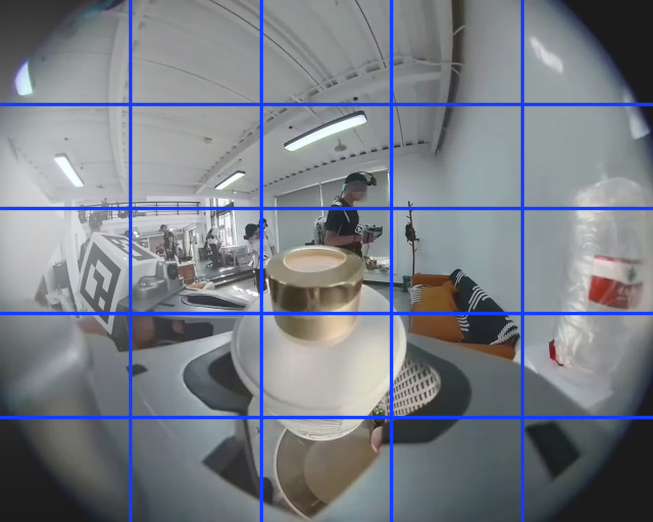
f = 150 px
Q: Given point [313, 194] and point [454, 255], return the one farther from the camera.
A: point [313, 194]
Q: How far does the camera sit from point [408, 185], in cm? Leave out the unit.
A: 272
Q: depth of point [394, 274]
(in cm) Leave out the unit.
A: 319
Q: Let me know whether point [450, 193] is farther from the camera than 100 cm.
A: yes
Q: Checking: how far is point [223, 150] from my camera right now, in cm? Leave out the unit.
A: 217
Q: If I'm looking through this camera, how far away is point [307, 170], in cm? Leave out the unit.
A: 390
